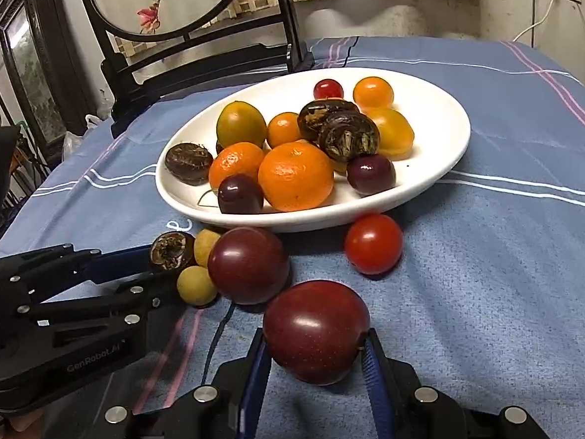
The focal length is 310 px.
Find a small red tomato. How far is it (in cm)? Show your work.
Pixel: (374, 240)
Opposite edges: (351, 263), (397, 225)
Span in pixels = sqrt((397 - 351)^2 + (263 - 225)^2) = 60 px
True span: about 3.0 cm
Depth = focal length * true span / span in pixels = 310 * 3.0 / 60 = 15.5 cm
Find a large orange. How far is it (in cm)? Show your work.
Pixel: (296, 177)
Opposite edges: (259, 182), (332, 170)
Span in pixels = sqrt((332 - 259)^2 + (182 - 170)^2) = 74 px
True span: about 4.3 cm
Depth = focal length * true span / span in pixels = 310 * 4.3 / 74 = 18.0 cm
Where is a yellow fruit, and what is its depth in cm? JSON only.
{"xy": [241, 121], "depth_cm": 19.5}
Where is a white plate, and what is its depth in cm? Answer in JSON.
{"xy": [435, 115], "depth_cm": 22.7}
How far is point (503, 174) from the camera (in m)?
0.19
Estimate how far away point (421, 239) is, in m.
0.17
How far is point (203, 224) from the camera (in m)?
0.21
